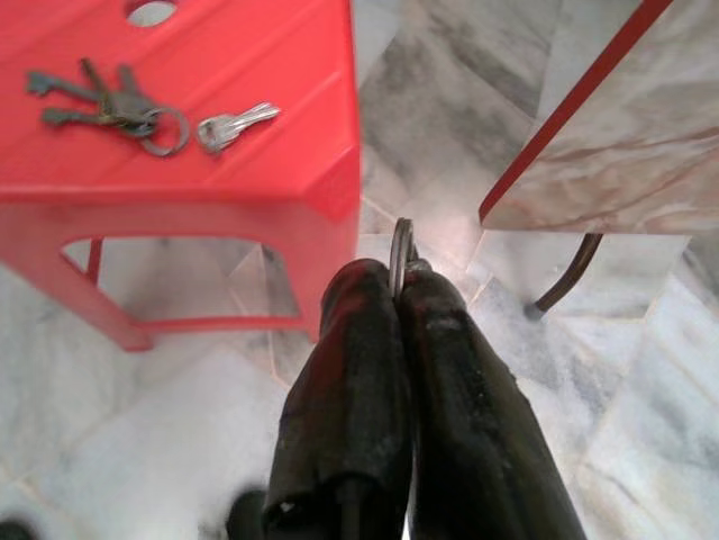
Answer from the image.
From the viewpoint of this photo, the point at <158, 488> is 59.8cm away.
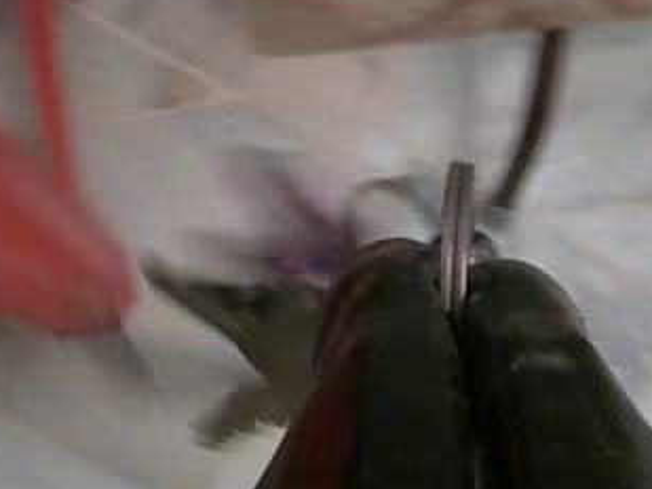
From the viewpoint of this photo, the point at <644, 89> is 76.6cm away.
